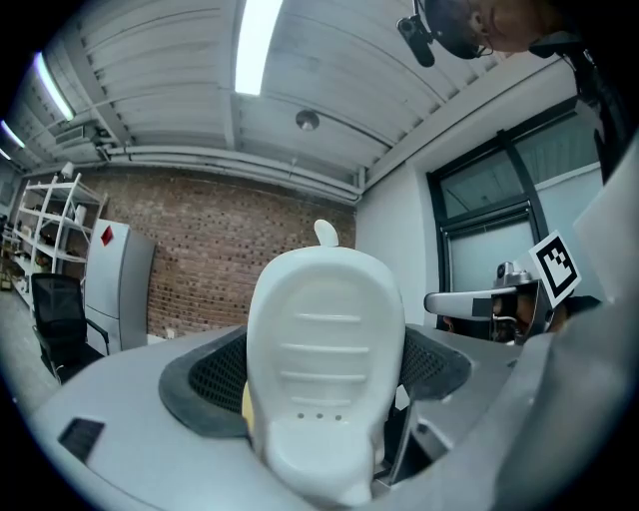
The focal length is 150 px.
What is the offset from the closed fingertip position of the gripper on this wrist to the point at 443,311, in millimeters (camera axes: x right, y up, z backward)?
(121, -9, -19)

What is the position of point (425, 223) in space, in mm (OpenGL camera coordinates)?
(974, 289, -1244)

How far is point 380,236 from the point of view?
174.7cm

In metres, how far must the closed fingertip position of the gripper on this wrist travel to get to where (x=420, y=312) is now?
1.37

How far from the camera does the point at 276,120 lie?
1.25 m

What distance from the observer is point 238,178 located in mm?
1705

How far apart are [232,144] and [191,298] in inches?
70.56

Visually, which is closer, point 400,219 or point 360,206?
point 400,219

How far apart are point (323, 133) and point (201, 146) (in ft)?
5.26

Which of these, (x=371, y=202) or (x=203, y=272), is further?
(x=371, y=202)

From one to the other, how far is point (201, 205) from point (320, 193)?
5.087 feet

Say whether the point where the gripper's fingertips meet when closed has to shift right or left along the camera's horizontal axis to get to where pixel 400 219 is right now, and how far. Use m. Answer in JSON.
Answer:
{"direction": "right", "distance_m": 0.833}

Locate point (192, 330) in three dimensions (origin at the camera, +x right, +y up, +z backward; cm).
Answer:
(-144.7, -86.2, -126.2)

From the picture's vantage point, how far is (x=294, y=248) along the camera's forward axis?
1.88 m

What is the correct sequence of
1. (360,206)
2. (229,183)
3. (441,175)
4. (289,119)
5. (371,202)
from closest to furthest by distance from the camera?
1. (289,119)
2. (441,175)
3. (229,183)
4. (371,202)
5. (360,206)

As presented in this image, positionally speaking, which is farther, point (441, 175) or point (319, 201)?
point (319, 201)

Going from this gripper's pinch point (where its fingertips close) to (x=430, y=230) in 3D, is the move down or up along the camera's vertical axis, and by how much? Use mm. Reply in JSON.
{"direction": "up", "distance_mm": 282}

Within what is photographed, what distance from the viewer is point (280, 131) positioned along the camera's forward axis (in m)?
1.39

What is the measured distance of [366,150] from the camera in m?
1.60

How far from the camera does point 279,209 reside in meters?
1.87

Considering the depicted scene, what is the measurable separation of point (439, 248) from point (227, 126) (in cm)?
243.2

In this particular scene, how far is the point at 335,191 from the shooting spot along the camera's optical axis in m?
1.89

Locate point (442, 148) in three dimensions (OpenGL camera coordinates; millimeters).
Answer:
(1157, 1015, -1037)

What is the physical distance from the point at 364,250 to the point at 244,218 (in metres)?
1.60

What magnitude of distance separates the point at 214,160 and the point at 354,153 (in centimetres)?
168.8

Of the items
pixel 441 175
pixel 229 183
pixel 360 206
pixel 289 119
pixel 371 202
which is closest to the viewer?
pixel 289 119

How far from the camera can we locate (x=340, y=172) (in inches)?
81.26
